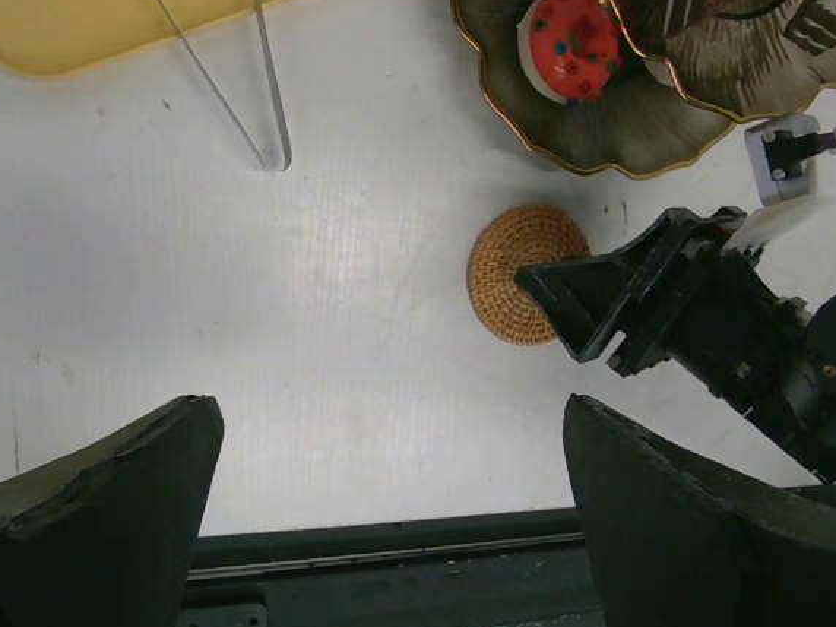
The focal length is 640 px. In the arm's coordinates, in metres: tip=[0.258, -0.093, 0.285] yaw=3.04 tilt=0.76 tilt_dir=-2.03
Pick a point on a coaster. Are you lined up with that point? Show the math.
Coaster: at (534, 234)
Going straight down, the gripper lands at: (260, 286)
Error right in the image ≈ 0.188 m
Error up in the image ≈ 0.031 m
Image right, in the arm's axes = (cos(yaw), sin(yaw)) = (cos(3.04), sin(3.04)) = (-0.995, 0.101)
Image up, in the arm's axes = (-sin(yaw), cos(yaw)) = (-0.101, -0.995)
Move = error right × image right + error up × image up = 0.188 × (-0.995, 0.101) + 0.031 × (-0.101, -0.995) = (-0.190, -0.012) m
New position = tip + move = (0.258, -0.093) + (-0.190, -0.012) = (0.068, -0.105) m
Length of the move = √((-0.190)² + (-0.012)²) = 0.190 m
Lined up (within 0.02 m)? 0.190 ≥ 0.02, so no
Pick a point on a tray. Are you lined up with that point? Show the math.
Tray: at (56, 22)
Going straight down, the gripper lands at: (260, 286)
Error right in the image ≈ -0.104 m
Error up in the image ≈ 0.146 m
Image right, in the arm's axes = (cos(yaw), sin(yaw)) = (cos(3.04), sin(3.04)) = (-0.995, 0.101)
Image up, in the arm's axes = (-sin(yaw), cos(yaw)) = (-0.101, -0.995)
Move = error right × image right + error up × image up = -0.104 × (-0.995, 0.101) + 0.146 × (-0.101, -0.995) = (0.089, -0.156) m
New position = tip + move = (0.258, -0.093) + (0.089, -0.156) = (0.347, -0.249) m
Length of the move = √(0.089² + (-0.156)²) = 0.180 m
Lined up (within 0.02 m)? 0.180 ≥ 0.02, so no
